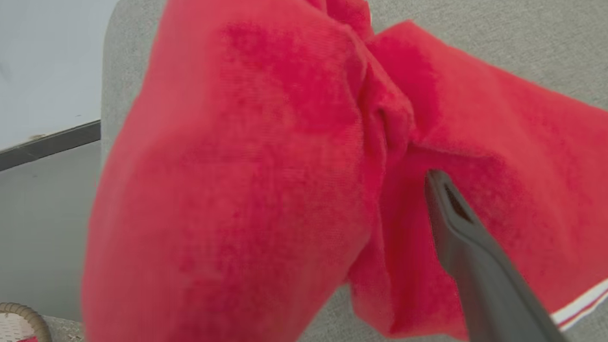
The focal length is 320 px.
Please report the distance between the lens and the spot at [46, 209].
about 0.565 meters
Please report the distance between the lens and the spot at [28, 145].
about 0.615 meters
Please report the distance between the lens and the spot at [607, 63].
about 0.168 meters
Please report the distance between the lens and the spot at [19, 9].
about 0.437 meters
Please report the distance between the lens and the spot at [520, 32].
about 0.184 meters
